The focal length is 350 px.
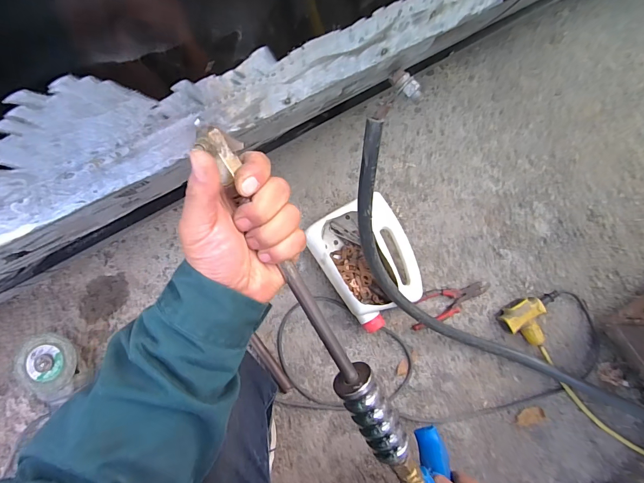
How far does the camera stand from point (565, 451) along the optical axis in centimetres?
68.9

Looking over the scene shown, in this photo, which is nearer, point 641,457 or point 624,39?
point 641,457

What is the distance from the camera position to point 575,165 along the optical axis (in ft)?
2.62

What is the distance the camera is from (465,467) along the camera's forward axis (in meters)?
0.67

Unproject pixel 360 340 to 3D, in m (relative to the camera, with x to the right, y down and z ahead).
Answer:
(0.078, 0.199, 0.706)

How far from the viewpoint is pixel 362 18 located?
293 mm

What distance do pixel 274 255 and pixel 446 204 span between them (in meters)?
0.58

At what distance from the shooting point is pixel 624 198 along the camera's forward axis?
2.586 feet

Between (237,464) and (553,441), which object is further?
(553,441)

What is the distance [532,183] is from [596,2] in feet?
1.73

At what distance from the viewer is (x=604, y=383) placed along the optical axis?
0.72 meters

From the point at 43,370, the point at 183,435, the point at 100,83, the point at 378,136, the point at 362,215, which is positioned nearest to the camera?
the point at 100,83

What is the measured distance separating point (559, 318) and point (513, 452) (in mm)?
282

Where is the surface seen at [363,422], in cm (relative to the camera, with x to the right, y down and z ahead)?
(4.2, 18.0, 35.1)

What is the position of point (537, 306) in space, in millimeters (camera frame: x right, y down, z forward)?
(426, 128, 696)

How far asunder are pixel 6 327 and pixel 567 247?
1.18m

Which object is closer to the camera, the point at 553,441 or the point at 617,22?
the point at 553,441

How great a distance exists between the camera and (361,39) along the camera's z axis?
1.020 feet

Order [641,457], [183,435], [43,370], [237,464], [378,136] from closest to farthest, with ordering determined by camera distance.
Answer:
[183,435] < [237,464] < [378,136] < [43,370] < [641,457]

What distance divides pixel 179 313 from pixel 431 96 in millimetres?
776

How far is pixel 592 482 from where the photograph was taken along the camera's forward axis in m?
0.68

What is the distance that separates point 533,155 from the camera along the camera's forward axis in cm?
79.6

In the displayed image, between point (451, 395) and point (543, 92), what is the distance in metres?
0.73
